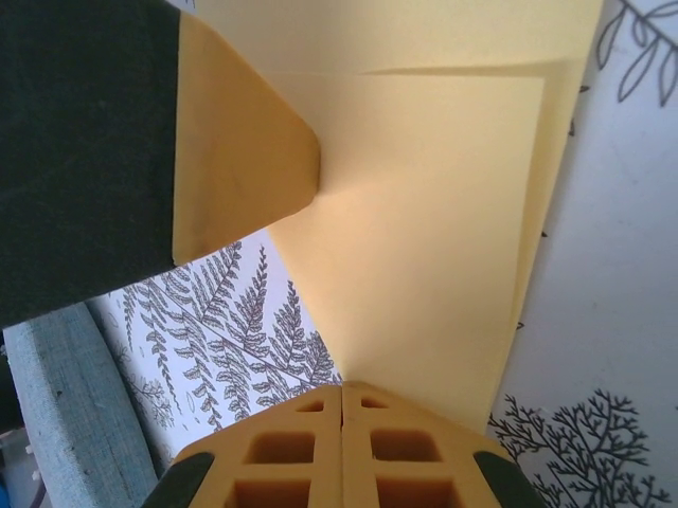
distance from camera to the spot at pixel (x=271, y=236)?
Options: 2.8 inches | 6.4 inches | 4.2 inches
4.2 inches
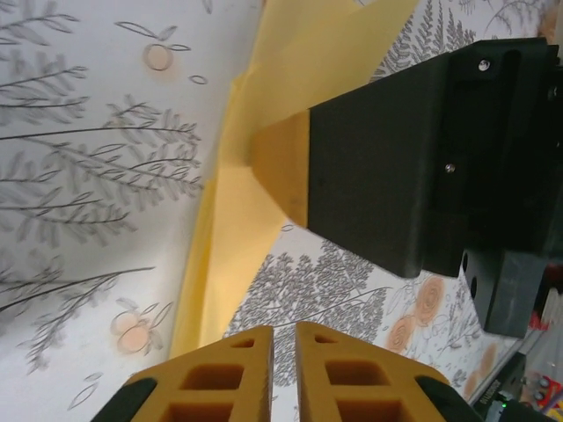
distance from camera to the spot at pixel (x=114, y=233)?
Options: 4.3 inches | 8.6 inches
4.3 inches
